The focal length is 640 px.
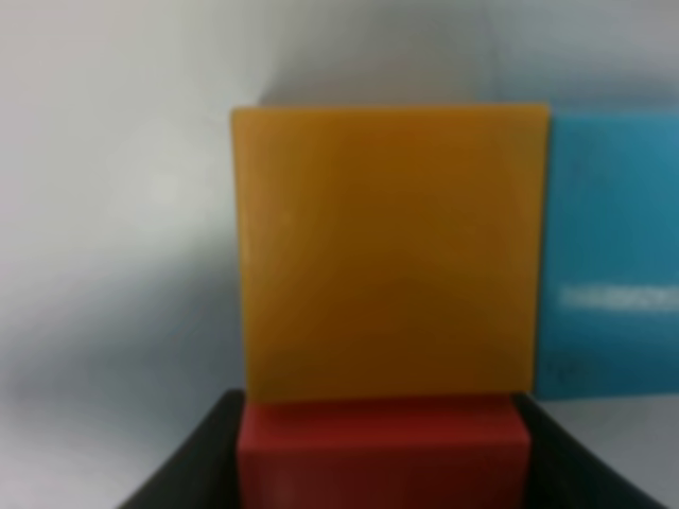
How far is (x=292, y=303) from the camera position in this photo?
9.2 centimetres

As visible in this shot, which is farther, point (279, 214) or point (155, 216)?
point (155, 216)

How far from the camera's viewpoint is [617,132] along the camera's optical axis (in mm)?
91

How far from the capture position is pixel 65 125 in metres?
0.115

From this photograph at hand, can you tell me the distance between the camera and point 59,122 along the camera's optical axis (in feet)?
0.378

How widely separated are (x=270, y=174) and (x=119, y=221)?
0.146 feet

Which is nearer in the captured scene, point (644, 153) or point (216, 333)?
point (644, 153)

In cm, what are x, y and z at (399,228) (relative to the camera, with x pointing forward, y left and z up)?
(9.0, -0.9, 0.4)

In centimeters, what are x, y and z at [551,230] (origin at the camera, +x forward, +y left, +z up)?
(9.4, -3.1, 0.4)

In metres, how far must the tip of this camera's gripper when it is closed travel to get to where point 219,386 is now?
0.029

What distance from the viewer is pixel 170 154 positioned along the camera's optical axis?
0.116 m

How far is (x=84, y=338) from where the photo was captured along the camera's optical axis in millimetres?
125

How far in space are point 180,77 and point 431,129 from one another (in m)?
0.050

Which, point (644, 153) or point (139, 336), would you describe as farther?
point (139, 336)

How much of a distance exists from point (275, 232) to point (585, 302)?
4.8 cm

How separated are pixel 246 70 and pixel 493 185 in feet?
0.161

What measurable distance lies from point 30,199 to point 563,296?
0.094 meters

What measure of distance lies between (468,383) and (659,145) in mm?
44

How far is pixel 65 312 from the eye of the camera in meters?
0.124

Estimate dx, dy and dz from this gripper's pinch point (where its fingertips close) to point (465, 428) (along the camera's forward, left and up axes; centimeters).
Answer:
(-2.3, -1.5, 0.5)

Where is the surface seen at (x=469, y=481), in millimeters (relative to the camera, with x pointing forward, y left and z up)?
(97, -20, -34)

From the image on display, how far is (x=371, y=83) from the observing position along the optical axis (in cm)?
11.1

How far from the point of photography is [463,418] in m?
0.099

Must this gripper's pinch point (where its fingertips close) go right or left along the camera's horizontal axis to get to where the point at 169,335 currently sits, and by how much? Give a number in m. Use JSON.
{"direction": "left", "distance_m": 0.037}
